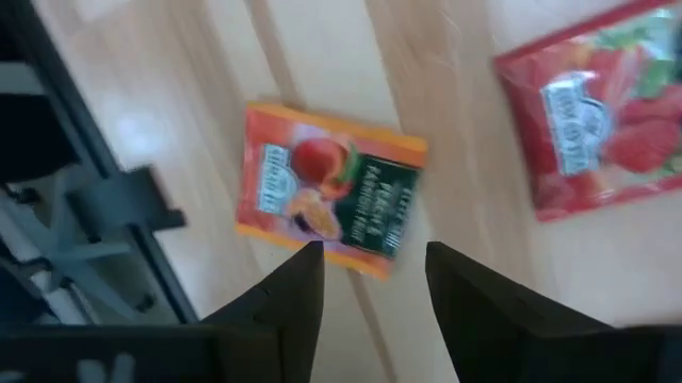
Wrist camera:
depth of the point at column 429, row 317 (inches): 6.4
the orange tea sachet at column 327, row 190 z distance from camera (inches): 5.8
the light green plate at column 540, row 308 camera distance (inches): No light green plate in this image
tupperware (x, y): Not in this picture
